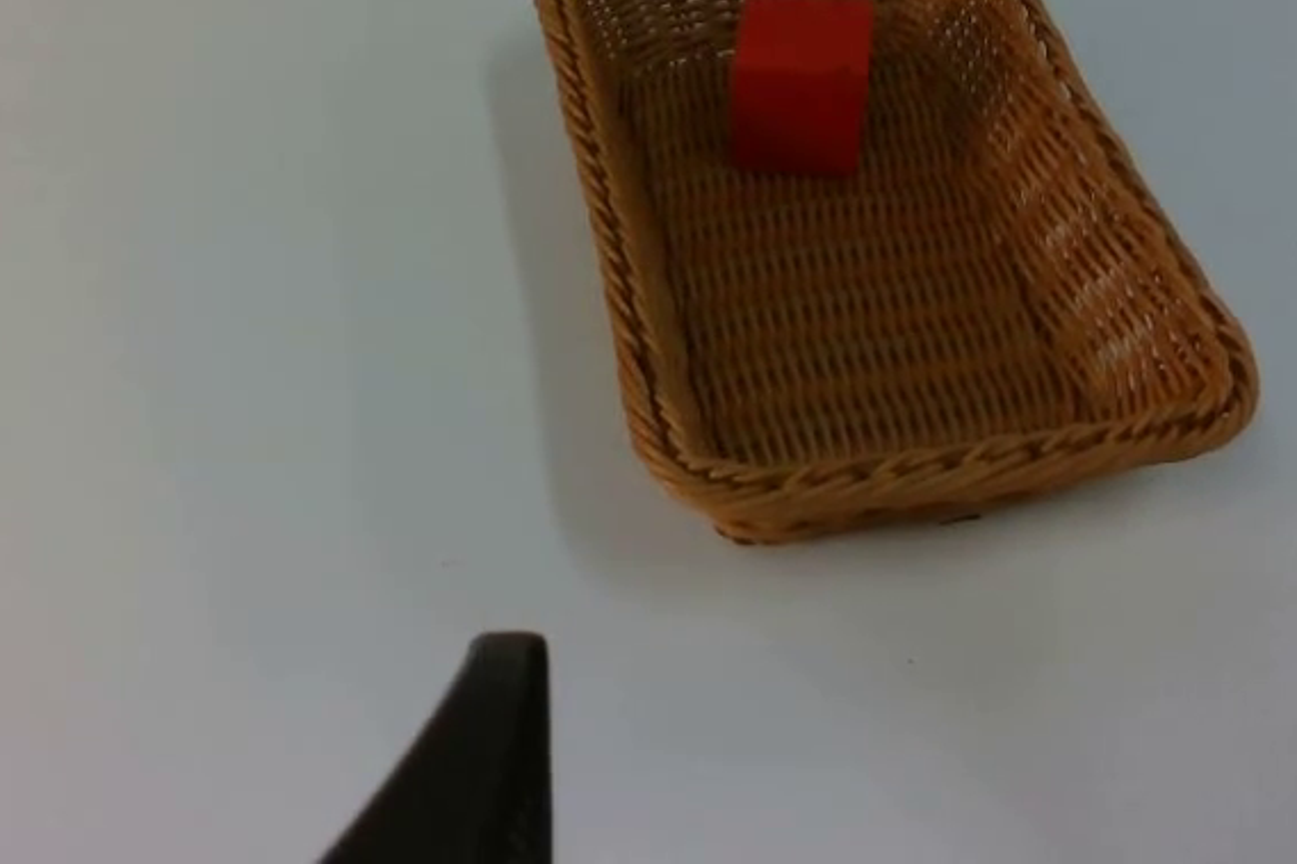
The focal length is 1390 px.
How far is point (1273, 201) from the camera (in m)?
0.553
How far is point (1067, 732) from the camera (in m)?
0.416
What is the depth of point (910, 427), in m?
0.474
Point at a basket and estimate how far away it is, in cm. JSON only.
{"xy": [958, 329], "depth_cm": 49.8}
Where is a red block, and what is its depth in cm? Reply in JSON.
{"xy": [801, 60], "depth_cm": 51.5}
